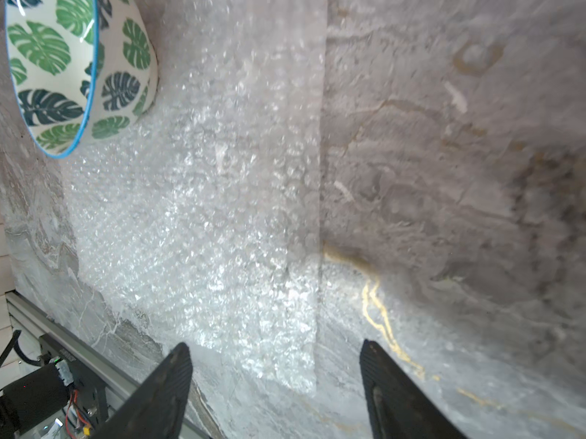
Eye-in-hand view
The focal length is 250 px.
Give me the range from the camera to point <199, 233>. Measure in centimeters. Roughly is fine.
about 17 centimeters
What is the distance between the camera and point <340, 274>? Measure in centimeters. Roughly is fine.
about 13 centimeters
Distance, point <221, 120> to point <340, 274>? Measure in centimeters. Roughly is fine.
about 11 centimeters
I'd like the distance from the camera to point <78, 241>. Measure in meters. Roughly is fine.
about 0.28 meters
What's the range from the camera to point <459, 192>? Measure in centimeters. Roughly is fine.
about 10 centimeters
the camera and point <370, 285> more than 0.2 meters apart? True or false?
false
